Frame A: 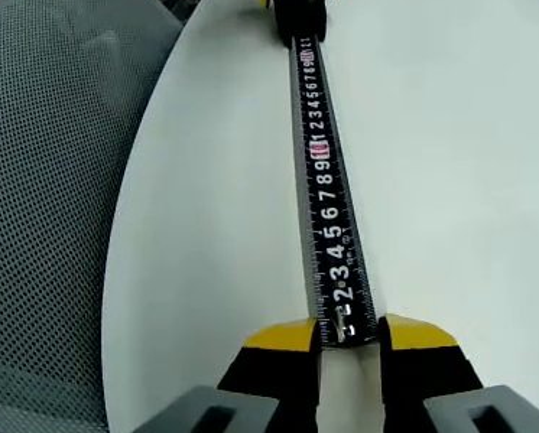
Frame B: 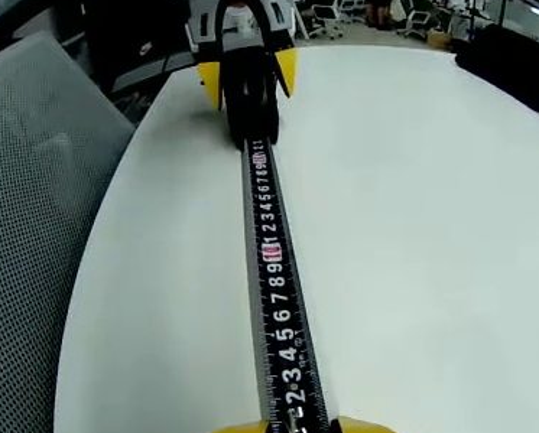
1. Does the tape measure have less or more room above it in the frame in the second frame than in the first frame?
more
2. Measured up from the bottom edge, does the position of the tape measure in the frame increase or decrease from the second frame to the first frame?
increase
